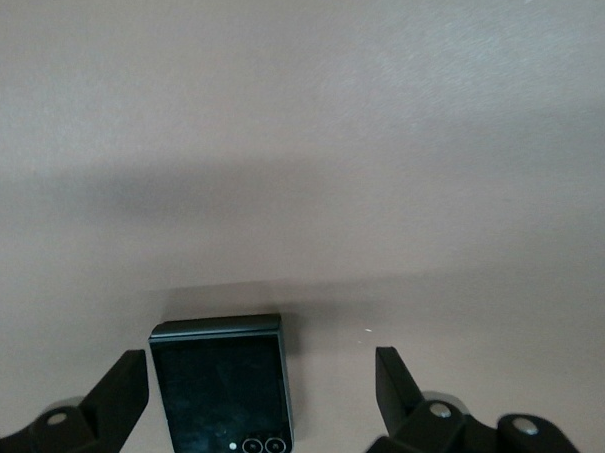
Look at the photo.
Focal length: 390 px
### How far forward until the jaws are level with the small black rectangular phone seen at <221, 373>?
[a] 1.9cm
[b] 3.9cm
[b] 3.9cm

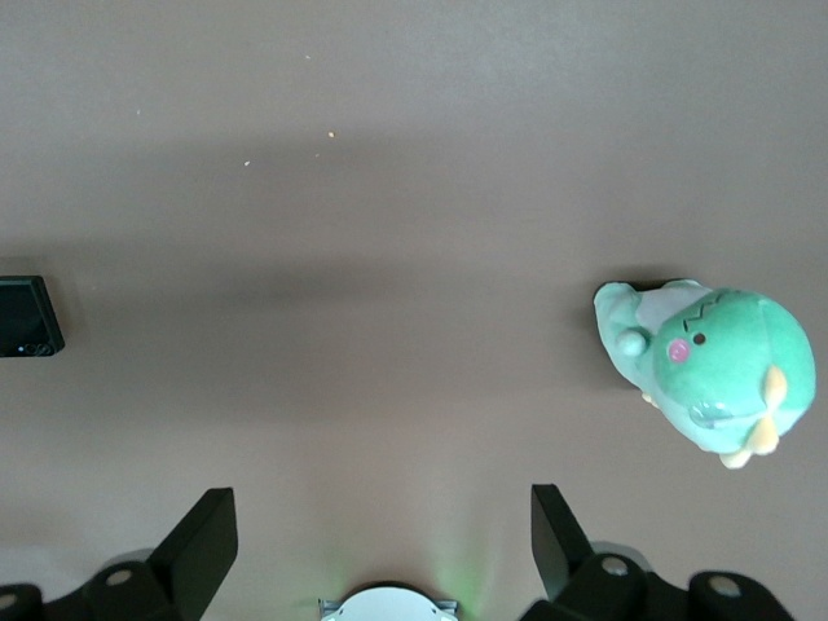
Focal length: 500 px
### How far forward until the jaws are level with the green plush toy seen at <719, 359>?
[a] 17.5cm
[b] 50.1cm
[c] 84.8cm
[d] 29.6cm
[a] 17.5cm

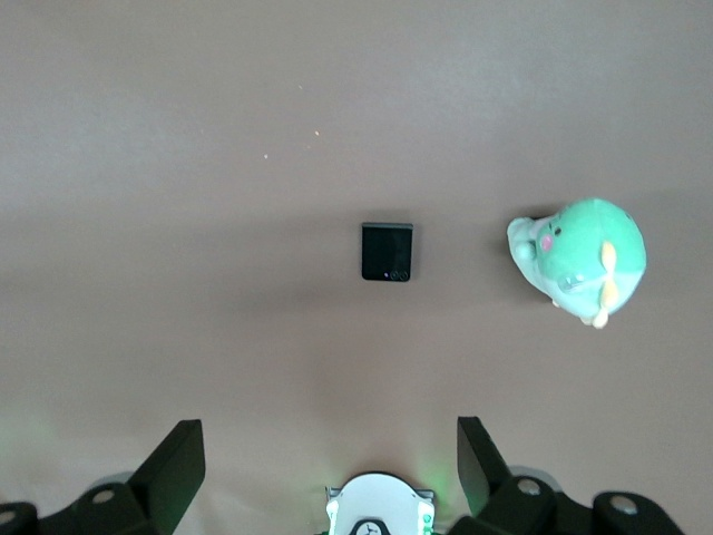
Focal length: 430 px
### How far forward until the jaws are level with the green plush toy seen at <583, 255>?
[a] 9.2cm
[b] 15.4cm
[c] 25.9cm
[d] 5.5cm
[c] 25.9cm

